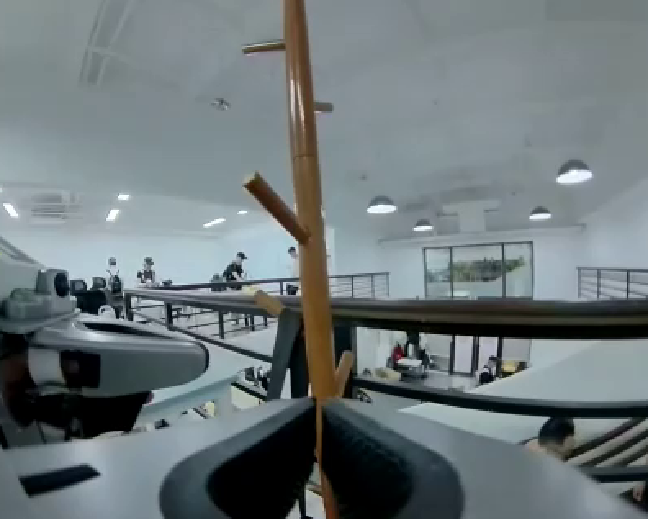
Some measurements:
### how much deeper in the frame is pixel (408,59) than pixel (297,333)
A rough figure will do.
Approximately 2.1m.

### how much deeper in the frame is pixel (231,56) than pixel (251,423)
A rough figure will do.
Approximately 2.1m.

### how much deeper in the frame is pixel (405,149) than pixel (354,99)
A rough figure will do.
Approximately 1.1m.

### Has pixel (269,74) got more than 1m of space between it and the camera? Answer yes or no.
Yes.

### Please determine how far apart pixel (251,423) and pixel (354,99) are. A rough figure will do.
Approximately 3.8m.

